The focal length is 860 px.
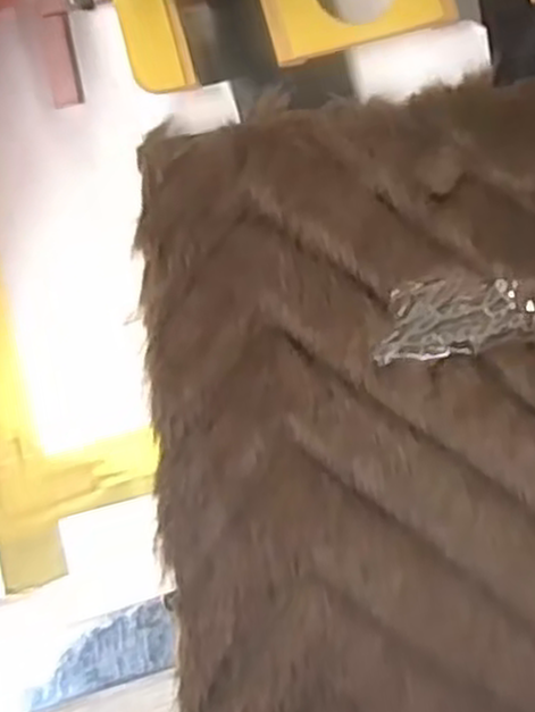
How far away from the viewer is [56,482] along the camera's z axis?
0.331 meters

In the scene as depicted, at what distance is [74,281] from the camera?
338mm

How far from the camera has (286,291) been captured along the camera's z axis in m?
0.316

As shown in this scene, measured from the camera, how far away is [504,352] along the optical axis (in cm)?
32.0

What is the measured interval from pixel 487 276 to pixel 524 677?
0.468 ft

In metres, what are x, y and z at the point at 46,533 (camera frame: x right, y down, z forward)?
(-0.079, 0.061, 0.329)

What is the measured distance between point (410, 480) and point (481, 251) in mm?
89

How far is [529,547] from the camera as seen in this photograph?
316 millimetres

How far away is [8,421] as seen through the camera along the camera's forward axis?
1.097 ft

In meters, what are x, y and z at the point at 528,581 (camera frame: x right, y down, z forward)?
(0.093, 0.079, 0.317)

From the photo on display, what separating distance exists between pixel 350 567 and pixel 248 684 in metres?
0.052

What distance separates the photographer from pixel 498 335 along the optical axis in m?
0.326

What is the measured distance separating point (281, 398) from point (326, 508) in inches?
1.64

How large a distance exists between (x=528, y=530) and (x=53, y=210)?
8.44 inches

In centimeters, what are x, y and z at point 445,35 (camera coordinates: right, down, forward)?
(7.3, -13.2, 33.8)

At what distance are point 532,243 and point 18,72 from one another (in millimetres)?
215

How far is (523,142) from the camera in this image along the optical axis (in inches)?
12.58

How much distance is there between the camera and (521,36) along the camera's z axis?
0.332m
